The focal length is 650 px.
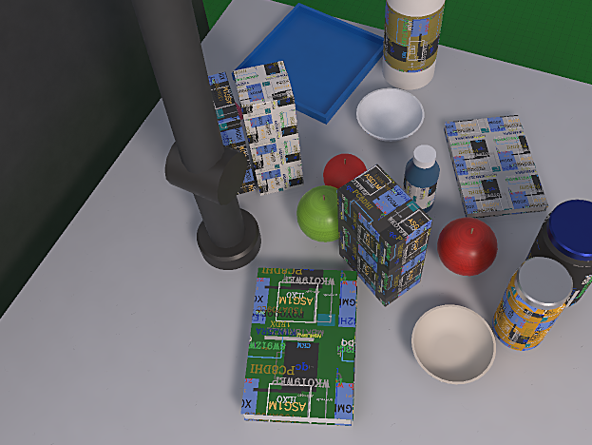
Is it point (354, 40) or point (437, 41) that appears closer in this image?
point (437, 41)

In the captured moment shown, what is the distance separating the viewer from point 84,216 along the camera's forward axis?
990mm

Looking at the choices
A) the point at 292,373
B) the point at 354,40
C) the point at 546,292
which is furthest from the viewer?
the point at 354,40

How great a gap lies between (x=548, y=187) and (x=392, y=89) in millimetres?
286

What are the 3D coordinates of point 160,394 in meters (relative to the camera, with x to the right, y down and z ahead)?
(-0.174, 0.220, 0.838)

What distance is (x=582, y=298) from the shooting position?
2.827 feet

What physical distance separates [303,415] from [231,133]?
14.72 inches

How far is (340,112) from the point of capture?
105.9cm

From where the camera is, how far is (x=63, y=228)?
1139 mm

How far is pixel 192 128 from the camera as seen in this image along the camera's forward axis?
27.10 inches

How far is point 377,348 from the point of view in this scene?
0.847 metres

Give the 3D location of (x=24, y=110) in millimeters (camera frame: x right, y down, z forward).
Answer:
(-398, -164, 958)

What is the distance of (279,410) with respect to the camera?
0.785 meters

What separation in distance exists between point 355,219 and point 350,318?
0.459 feet

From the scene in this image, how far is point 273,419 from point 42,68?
60.5 centimetres

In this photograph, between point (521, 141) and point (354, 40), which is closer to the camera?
point (521, 141)

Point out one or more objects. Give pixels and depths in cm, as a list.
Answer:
- jar [577, 241]: 74.1 cm
- bowl [390, 114]: 104.4 cm
- box [382, 234]: 74.4 cm
- bottle [422, 177]: 87.3 cm

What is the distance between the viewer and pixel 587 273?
76.3 cm
